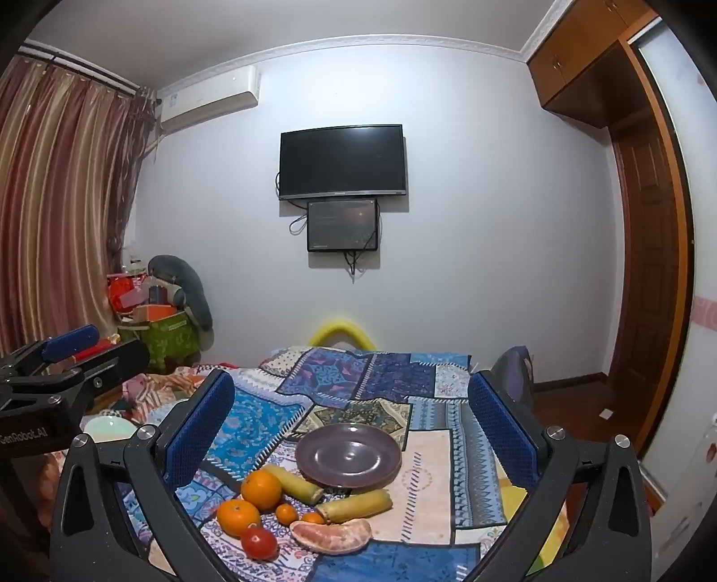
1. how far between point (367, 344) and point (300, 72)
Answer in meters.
~1.87 m
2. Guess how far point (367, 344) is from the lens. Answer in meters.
~1.61 m
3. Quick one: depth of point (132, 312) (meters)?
~1.30 m
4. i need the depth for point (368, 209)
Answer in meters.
~1.44 m
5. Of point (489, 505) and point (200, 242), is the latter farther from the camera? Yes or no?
yes
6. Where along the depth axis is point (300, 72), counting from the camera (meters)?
~1.40 m
